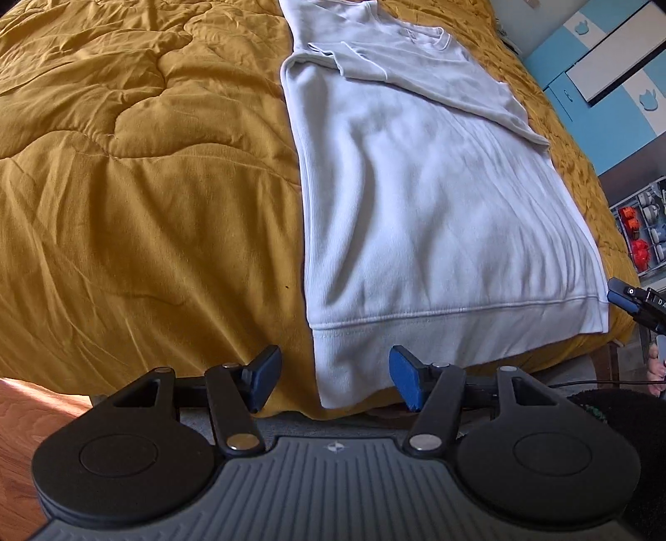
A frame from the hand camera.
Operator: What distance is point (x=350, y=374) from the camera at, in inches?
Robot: 7.3
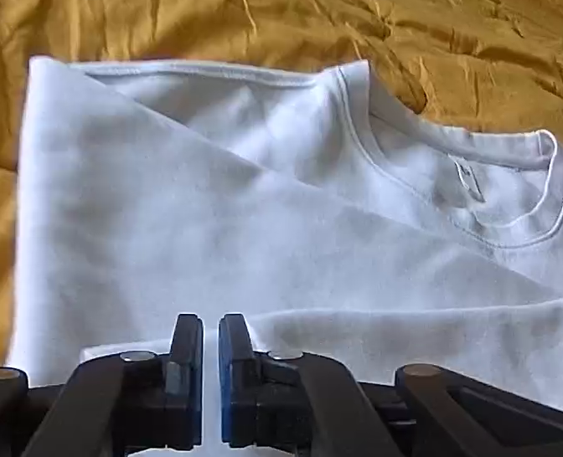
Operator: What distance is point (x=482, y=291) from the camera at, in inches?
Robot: 11.5
